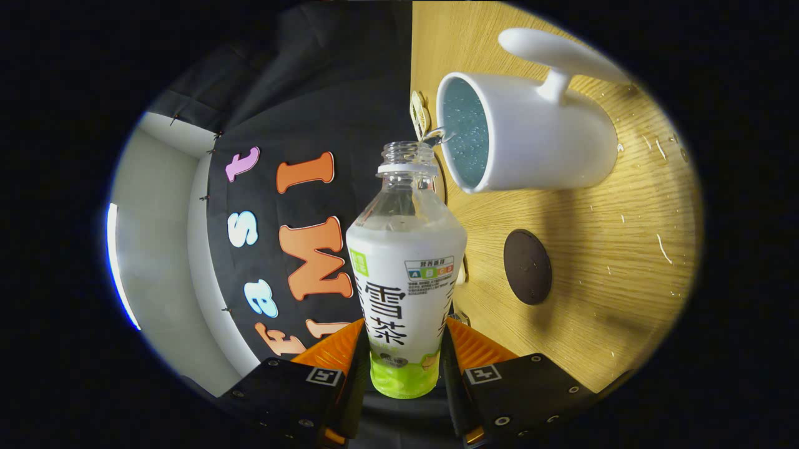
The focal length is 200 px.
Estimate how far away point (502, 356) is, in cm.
7.9
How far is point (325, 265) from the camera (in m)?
0.777
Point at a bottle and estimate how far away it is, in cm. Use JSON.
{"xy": [406, 274], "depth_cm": 8.0}
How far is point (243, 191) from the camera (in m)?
0.817
